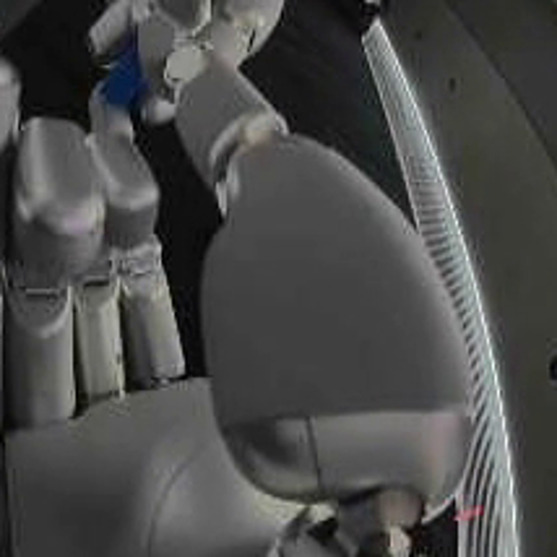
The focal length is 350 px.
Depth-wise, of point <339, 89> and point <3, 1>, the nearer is point <3, 1>.
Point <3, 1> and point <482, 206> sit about 2.01 m from each other.
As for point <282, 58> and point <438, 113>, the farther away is point <438, 113>.
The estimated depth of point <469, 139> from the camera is 1.84 m.
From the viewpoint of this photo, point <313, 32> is 2.15 m away.
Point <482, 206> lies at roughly 1.72 m from the camera.
